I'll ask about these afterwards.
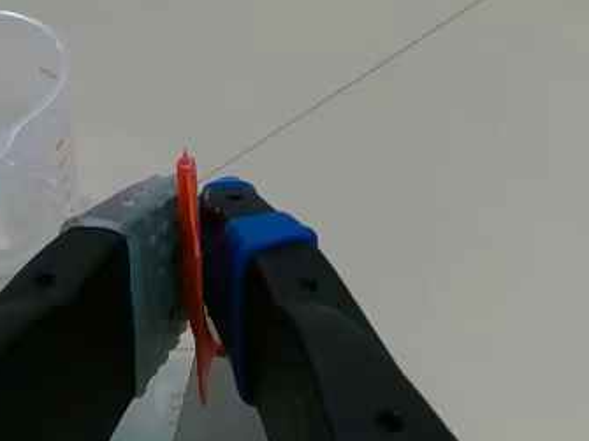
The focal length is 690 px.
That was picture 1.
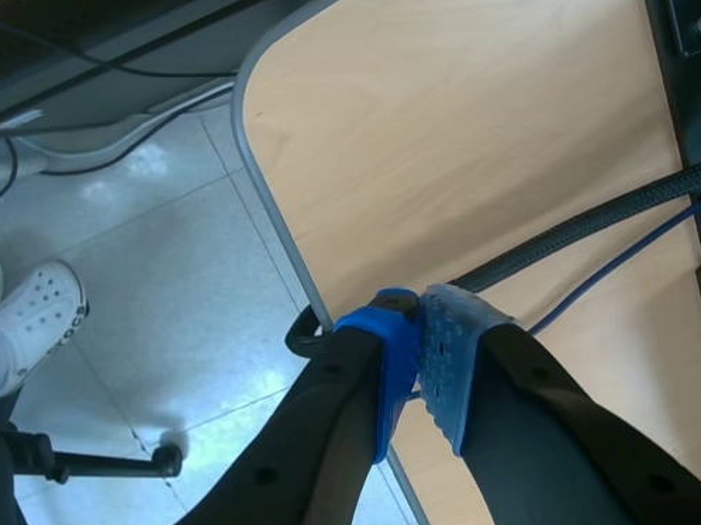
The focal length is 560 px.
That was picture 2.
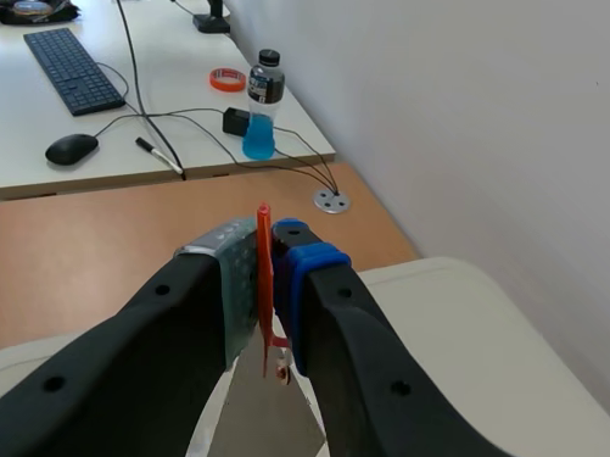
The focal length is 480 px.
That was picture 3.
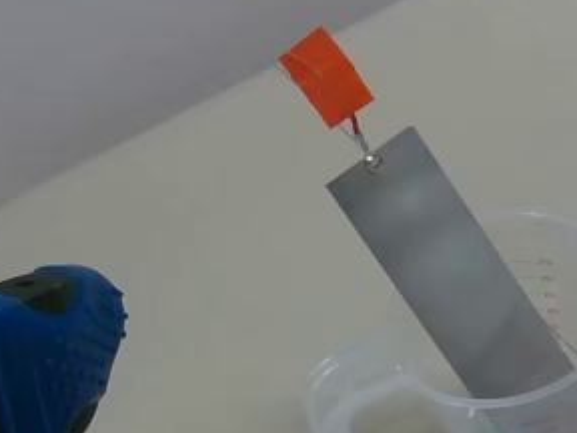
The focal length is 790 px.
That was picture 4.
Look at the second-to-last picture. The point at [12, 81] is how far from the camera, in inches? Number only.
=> 42.2
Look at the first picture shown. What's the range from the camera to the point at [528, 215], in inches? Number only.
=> 13.7
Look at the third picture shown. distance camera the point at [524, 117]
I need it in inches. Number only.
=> 24.8
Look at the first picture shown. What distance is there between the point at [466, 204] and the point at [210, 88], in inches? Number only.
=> 6.0
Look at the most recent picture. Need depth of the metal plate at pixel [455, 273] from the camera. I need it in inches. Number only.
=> 12.4
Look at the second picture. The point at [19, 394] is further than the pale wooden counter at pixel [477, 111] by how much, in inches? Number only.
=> 27.3
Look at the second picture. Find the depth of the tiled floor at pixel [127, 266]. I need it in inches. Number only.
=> 41.2
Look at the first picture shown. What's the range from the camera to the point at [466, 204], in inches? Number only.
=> 13.8
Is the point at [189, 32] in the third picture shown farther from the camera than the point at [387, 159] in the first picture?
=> yes
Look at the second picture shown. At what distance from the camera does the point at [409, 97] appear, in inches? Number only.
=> 12.6
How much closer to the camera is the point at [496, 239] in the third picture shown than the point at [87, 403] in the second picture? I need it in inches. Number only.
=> 16.1
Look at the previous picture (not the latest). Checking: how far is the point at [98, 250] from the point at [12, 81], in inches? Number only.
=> 22.7
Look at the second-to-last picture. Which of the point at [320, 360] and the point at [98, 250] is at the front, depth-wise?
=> point at [320, 360]
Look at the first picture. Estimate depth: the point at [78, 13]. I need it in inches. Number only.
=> 16.2
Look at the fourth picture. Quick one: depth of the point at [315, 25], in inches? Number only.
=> 31.0
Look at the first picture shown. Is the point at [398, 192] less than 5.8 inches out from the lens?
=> no
